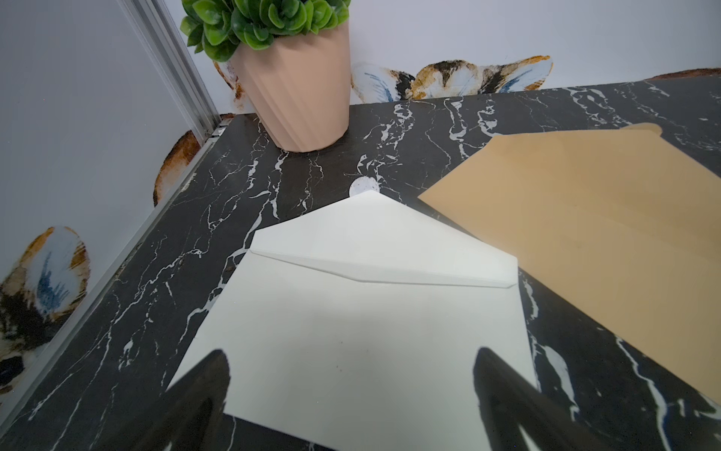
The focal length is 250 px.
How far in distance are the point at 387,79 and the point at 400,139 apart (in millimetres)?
136

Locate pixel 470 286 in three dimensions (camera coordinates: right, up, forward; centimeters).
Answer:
(8.4, -4.5, 17.9)

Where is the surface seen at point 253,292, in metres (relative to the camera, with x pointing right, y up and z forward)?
(-0.079, -0.053, 0.199)

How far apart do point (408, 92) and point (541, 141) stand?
0.709 ft

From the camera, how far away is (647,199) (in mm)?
194

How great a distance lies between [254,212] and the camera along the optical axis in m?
0.260

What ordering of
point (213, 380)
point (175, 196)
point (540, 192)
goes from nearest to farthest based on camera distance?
point (213, 380) → point (540, 192) → point (175, 196)

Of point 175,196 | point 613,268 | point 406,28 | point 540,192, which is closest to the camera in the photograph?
point 613,268

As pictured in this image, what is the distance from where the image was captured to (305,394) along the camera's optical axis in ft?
0.497

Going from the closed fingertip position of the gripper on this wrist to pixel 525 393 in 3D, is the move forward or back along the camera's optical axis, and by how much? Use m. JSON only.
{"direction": "back", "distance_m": 0.025}

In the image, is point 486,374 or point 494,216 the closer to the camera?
point 486,374

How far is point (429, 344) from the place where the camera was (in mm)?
160

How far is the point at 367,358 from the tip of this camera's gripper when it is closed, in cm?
7.2

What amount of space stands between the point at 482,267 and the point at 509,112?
238mm

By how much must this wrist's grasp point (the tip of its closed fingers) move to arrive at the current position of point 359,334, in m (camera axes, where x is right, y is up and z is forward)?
(0.004, -0.022, 0.074)

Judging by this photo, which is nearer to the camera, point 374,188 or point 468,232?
point 468,232

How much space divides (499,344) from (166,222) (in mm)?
316

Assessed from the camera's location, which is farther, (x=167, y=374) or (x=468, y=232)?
(x=468, y=232)

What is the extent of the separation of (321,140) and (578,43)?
366mm

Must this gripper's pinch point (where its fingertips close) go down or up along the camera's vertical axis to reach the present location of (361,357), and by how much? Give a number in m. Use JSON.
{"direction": "down", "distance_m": 0.032}

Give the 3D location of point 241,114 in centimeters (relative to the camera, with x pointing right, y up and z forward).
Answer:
(-19.7, 17.5, 44.6)

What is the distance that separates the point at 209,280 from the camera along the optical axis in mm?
214

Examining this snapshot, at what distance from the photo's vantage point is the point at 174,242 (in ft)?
0.810

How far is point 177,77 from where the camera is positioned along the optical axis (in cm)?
38.8

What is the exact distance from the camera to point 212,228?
9.94 inches

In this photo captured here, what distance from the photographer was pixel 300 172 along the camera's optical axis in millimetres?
294

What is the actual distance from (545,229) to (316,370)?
0.201 metres
